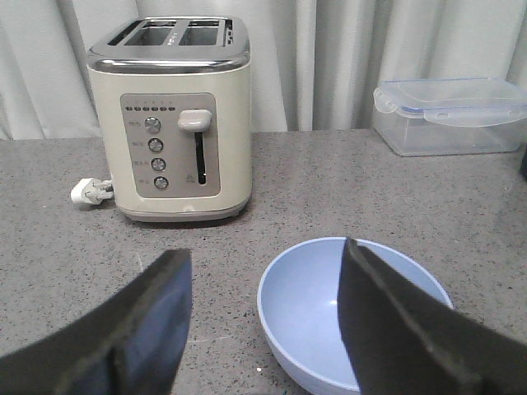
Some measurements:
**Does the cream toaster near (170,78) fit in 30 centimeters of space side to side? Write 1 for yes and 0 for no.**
1

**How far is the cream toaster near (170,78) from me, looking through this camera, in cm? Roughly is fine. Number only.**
35

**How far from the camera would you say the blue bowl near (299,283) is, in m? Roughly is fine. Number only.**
0.33

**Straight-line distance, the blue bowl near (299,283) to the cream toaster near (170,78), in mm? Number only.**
205

